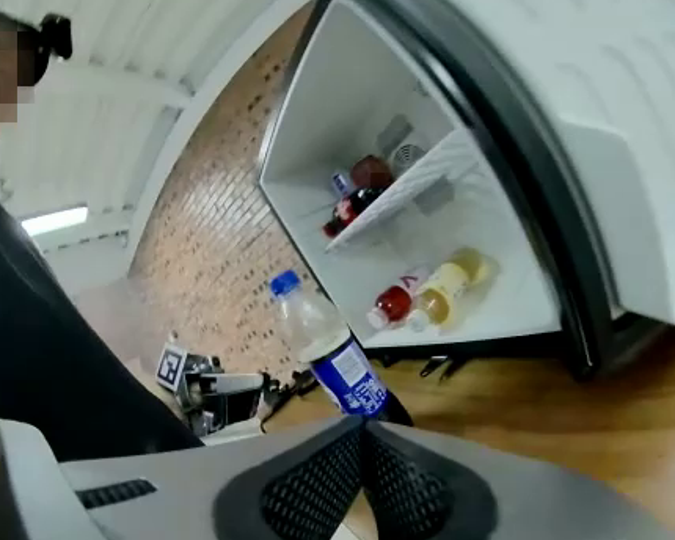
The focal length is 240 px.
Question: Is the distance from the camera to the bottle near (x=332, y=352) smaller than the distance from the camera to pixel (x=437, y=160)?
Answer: yes

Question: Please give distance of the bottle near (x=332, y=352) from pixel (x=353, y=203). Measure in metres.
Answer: 0.299 metres

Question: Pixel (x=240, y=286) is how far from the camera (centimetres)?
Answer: 171.9 centimetres

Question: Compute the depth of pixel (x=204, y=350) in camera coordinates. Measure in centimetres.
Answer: 219.4 centimetres

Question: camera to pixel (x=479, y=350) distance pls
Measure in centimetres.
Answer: 27.6 centimetres

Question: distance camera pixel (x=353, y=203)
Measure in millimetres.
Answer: 435 millimetres

